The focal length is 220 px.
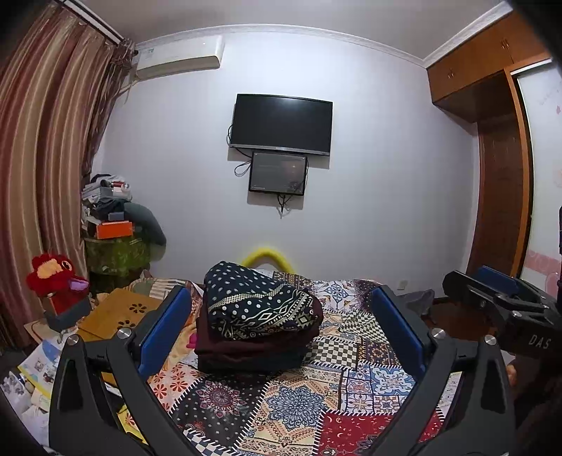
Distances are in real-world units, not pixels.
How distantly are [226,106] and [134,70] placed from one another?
1053mm

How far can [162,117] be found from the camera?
138.4cm

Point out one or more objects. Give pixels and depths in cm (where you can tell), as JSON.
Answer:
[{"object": "cluttered stand", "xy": [116, 241], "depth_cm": 114.6}, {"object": "wooden board", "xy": [119, 315], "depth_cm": 61.9}, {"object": "wardrobe", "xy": [498, 140]}, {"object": "red plush toy", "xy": [56, 280]}, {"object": "TV", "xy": [281, 122], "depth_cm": 140.0}, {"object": "patchwork bedspread", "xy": [299, 403], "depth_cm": 35.1}]

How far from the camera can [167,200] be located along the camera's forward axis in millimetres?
1528

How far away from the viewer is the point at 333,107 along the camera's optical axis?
1.432 meters

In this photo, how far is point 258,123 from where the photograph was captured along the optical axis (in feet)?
4.581

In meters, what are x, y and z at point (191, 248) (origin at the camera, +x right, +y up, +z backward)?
(-0.708, -0.165, -1.607)

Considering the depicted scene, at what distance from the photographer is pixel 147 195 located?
1510mm

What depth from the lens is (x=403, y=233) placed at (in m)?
1.633

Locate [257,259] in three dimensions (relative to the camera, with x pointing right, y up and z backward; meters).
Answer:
(-0.178, -0.238, -1.611)

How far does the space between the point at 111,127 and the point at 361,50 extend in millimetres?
2335

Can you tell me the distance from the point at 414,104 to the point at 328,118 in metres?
0.893

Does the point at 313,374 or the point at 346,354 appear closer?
the point at 313,374

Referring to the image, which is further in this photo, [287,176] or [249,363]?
[287,176]

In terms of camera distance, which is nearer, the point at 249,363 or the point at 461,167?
the point at 249,363

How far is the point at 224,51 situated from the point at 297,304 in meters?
1.877

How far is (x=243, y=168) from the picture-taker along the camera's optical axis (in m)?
1.508

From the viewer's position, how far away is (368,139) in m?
1.486
